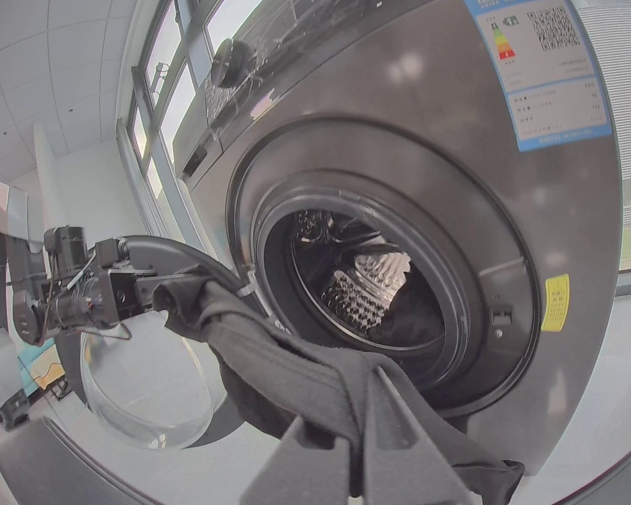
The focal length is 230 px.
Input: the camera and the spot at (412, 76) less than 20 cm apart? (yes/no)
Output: Yes
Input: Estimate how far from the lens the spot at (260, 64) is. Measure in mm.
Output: 176 mm.
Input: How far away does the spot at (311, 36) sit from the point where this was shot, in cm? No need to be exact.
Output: Around 14 cm.
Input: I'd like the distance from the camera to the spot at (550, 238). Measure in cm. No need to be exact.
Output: Roughly 10 cm from the viewpoint.
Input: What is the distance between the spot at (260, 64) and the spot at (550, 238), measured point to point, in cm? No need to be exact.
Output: ~28 cm
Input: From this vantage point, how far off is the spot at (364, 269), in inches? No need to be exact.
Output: Roughly 25 in from the viewpoint.
